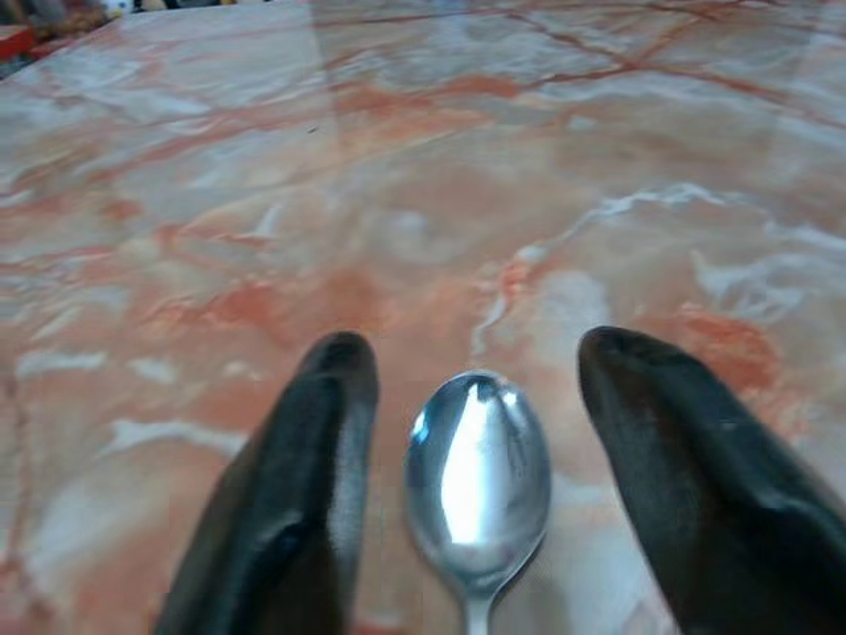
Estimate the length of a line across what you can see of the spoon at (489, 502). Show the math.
Actual size ≈ 3.7 cm
Edges: (403, 502), (550, 502)
Size in the image = 550 - 403 = 147 px
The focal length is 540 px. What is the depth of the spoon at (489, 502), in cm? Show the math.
Depth = focal length × actual size / size in the image = 540 × 3.7 / 147 = 13.6 cm
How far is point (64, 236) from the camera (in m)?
0.268
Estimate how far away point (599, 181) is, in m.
0.265
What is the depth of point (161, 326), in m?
0.208
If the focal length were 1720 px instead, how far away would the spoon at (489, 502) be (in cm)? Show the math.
Depth = focal length × actual size / size in the image = 1720 × 3.7 / 147 = 43.3 cm
